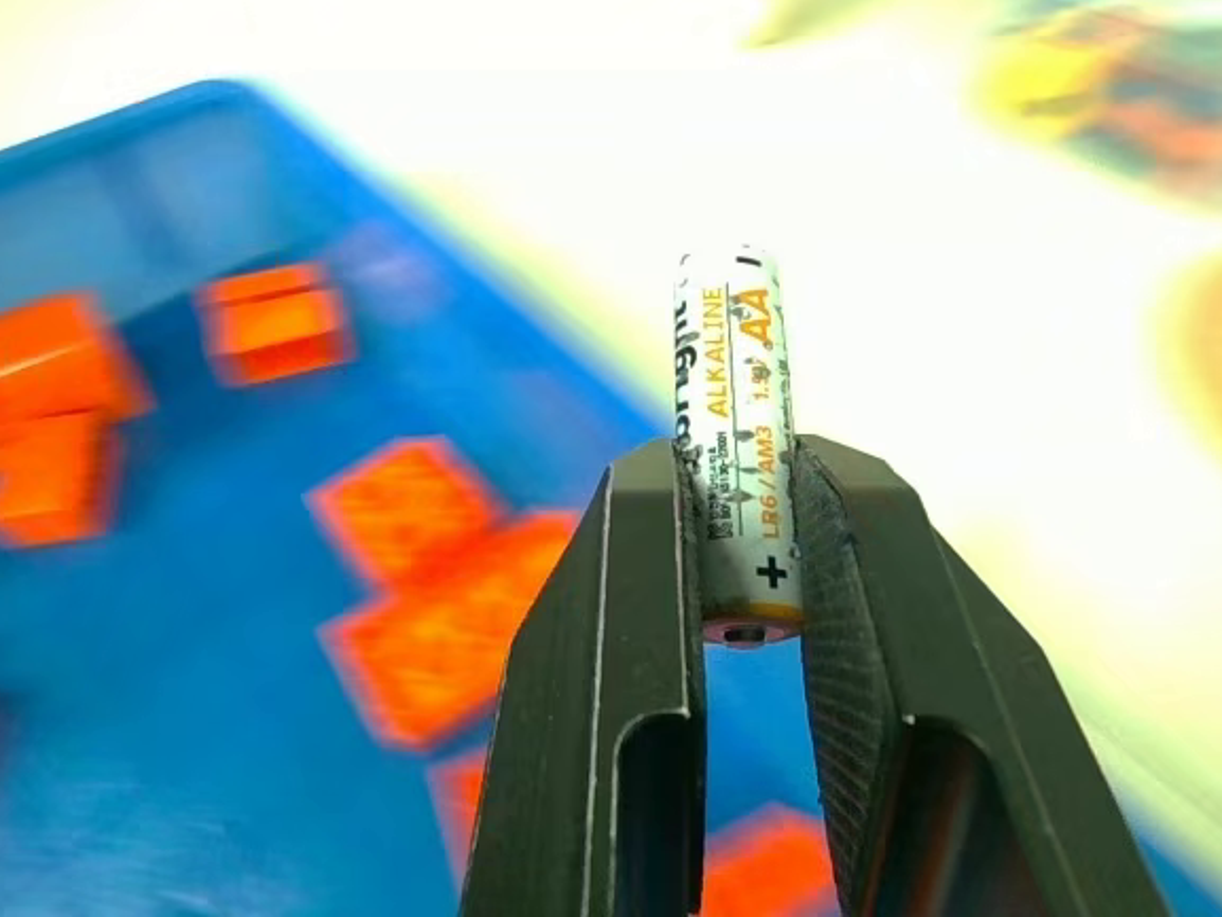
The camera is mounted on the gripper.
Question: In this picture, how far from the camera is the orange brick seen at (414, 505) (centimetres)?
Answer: Around 20.4 cm.

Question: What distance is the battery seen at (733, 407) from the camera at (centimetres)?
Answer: Around 9.5 cm.

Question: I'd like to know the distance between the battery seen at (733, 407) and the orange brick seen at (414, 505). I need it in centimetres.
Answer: Around 12.7 cm.

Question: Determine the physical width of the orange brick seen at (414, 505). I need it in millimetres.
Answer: Around 37 mm.

